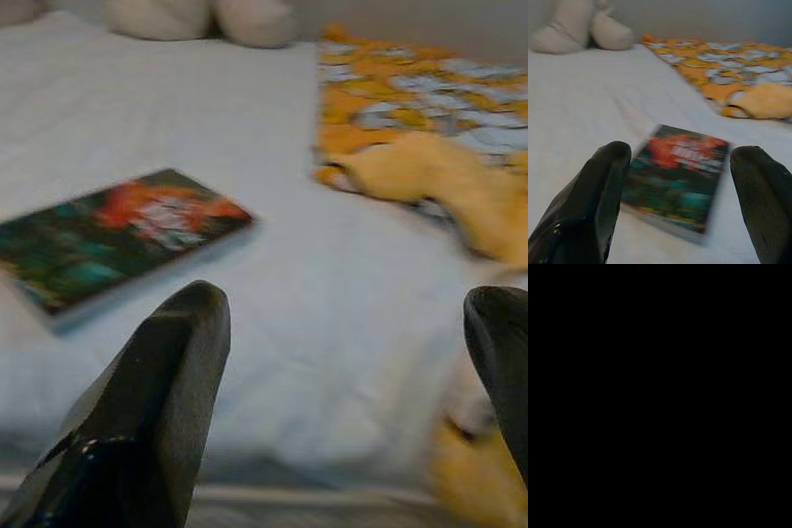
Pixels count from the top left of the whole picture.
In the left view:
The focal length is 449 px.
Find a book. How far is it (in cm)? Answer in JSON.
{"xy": [111, 236], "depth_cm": 38.5}
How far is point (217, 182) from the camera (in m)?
0.505
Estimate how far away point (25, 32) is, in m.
0.978
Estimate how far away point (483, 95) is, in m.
0.915
